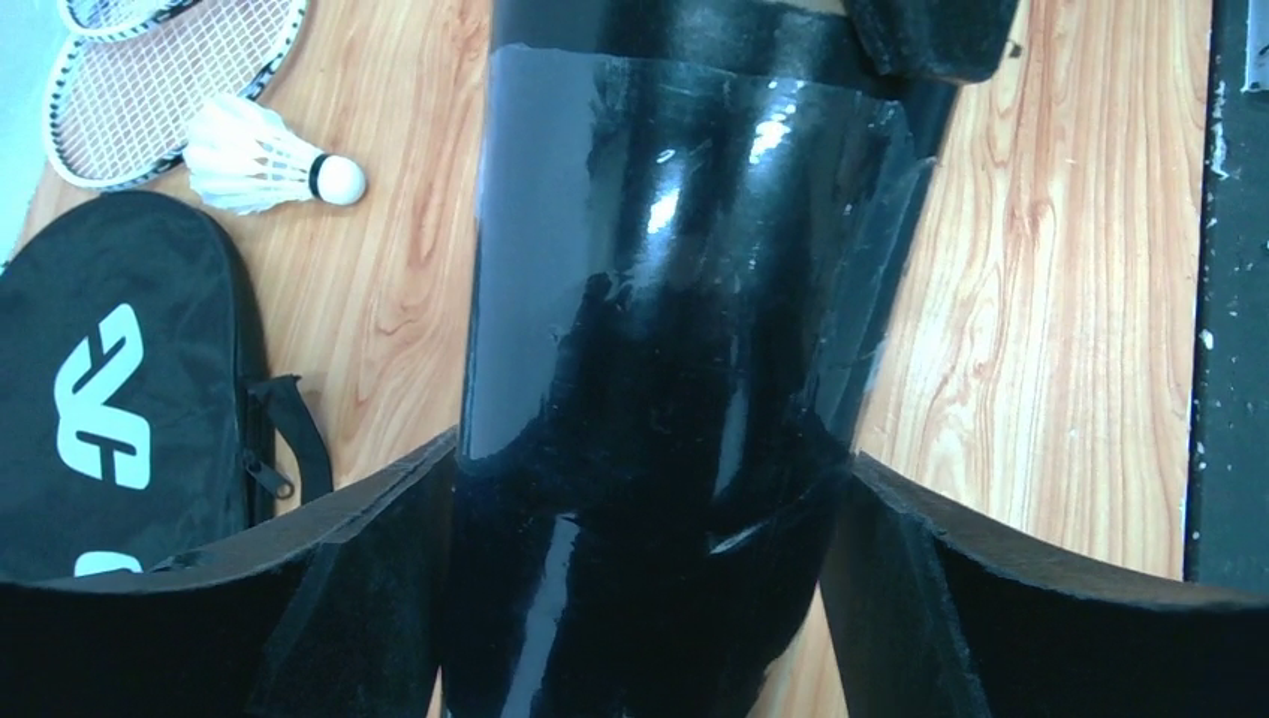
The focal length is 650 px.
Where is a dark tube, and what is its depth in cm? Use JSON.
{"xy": [674, 374], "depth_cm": 7.8}
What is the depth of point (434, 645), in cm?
12.2
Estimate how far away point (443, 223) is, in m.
0.36
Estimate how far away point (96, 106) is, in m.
0.46
